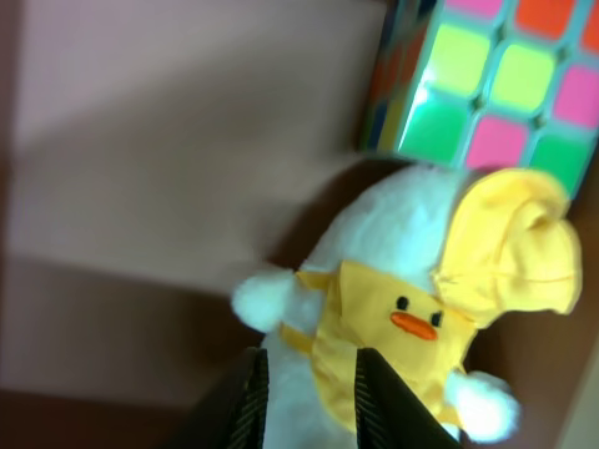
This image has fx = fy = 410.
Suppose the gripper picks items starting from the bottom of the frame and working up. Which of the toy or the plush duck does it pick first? The plush duck.
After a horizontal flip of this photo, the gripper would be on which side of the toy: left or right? Right.
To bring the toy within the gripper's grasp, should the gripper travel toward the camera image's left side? No.
